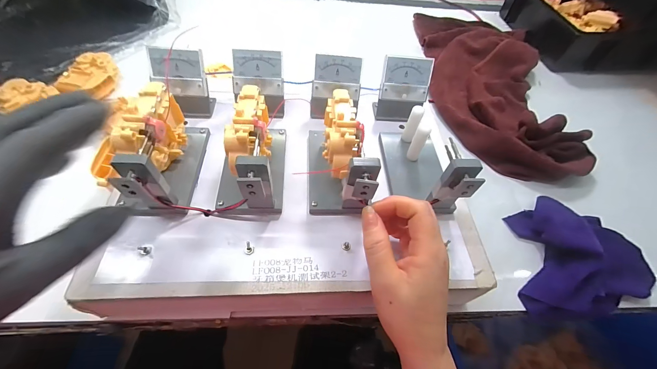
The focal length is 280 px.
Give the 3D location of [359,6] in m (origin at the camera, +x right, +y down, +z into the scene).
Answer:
(0.084, -0.479, 0.756)

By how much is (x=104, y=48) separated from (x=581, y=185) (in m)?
0.865

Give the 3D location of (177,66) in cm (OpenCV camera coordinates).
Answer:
(-18.4, -14.3, 34.2)

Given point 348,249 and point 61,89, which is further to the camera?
point 61,89

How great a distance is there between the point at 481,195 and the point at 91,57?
2.217ft

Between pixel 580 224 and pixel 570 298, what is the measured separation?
9.7cm

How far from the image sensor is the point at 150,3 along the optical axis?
22.23 inches

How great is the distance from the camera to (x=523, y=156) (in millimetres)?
437

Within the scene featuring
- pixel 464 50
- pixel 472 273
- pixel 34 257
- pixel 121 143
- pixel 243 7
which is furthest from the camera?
pixel 243 7

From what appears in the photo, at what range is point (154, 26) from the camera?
0.582 m

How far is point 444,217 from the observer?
326mm

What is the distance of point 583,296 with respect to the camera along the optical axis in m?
0.334

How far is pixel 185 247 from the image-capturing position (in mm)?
280

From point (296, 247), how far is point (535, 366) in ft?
2.761

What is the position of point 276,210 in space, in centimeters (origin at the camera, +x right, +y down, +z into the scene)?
(-5.5, 2.8, 29.9)

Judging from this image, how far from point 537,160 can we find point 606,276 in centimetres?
17.4

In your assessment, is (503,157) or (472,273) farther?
(503,157)

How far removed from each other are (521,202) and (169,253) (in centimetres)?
47.3

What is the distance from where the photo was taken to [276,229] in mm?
295

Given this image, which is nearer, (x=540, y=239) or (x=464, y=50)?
(x=540, y=239)

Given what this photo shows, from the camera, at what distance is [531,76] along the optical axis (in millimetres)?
637

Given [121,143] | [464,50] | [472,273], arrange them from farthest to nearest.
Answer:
[464,50] → [472,273] → [121,143]

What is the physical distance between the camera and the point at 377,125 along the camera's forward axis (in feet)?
1.328
